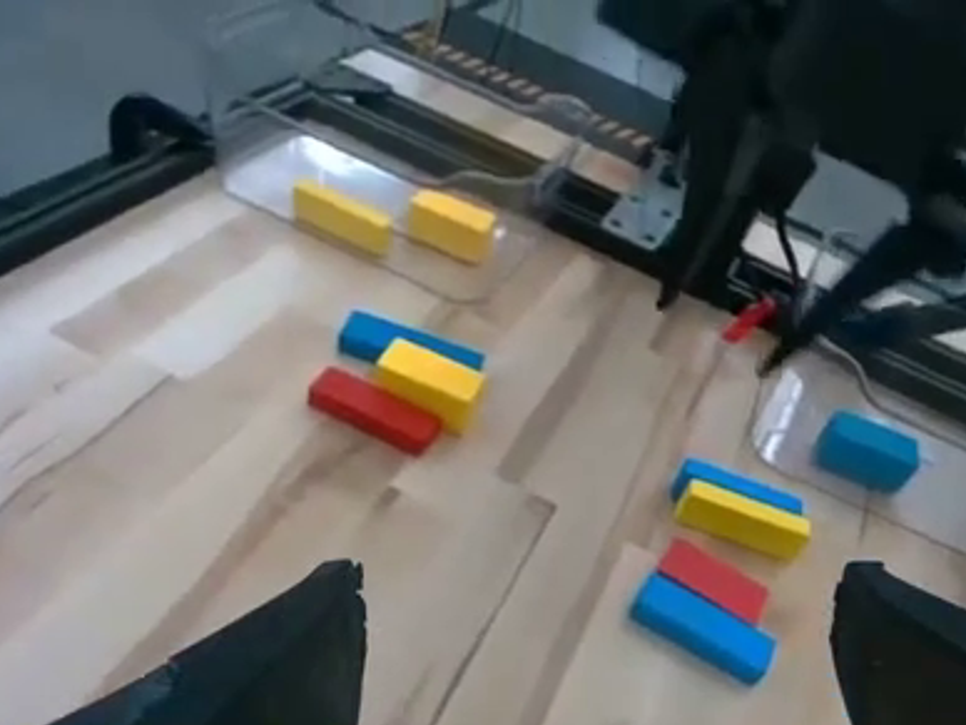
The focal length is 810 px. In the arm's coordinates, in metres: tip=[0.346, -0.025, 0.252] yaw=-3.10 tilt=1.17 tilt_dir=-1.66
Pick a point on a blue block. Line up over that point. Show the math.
Blue block: pixel (668, 609)
Where the gripper would land: below the picture
Gap right in the picture: about 0.135 m
Gap up in the picture: about 0.184 m
Picture right, in the arm's axes = (cos(yaw), sin(yaw)) = (cos(-3.10), sin(-3.10)) = (-0.999, -0.042)
Picture up, in the arm's axes = (-sin(yaw), cos(yaw)) = (0.042, -0.999)
Move = gap right * picture right + gap up * picture up = 0.135 * (-0.999, -0.042) + 0.184 * (0.042, -0.999) = (-0.127, -0.189) m
New position = tip + move = (0.346, -0.025) + (-0.127, -0.189) = (0.219, -0.214) m
Length of the move = sqrt((-0.127)^2 + (-0.189)^2) = 0.228 m
Lined up to begin with (within 0.02 m)? 0.228 >= 0.02, so no
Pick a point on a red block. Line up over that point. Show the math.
Red block: pixel (342, 394)
Where the gripper would land: below the picture
Gap right in the picture: about -0.054 m
Gap up in the picture: about 0.297 m
Picture right, in the arm's axes = (cos(yaw), sin(yaw)) = (cos(-3.10), sin(-3.10)) = (-0.999, -0.042)
Picture up, in the arm's axes = (-sin(yaw), cos(yaw)) = (0.042, -0.999)
Move = gap right * picture right + gap up * picture up = -0.054 * (-0.999, -0.042) + 0.297 * (0.042, -0.999) = (0.066, -0.294) m
New position = tip + move = (0.346, -0.025) + (0.066, -0.294) = (0.412, -0.319) m
Length of the move = sqrt(0.066^2 + (-0.294)^2) = 0.301 m
Lined up to begin with (within 0.02 m)? 0.301 >= 0.02, so no
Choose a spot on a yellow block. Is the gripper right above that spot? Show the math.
Yellow block: pixel (718, 511)
Where the gripper would land: below the picture
Gap right in the picture: about 0.173 m
Gap up in the picture: about 0.255 m
Picture right, in the arm's axes = (cos(yaw), sin(yaw)) = (cos(-3.10), sin(-3.10)) = (-0.999, -0.042)
Picture up, in the arm's axes = (-sin(yaw), cos(yaw)) = (0.042, -0.999)
Move = gap right * picture right + gap up * picture up = 0.173 * (-0.999, -0.042) + 0.255 * (0.042, -0.999) = (-0.162, -0.262) m
New position = tip + move = (0.346, -0.025) + (-0.162, -0.262) = (0.184, -0.287) m
Length of the move = sqrt((-0.162)^2 + (-0.262)^2) = 0.308 m
Lined up (within 0.02 m)? 0.308 >= 0.02, so no
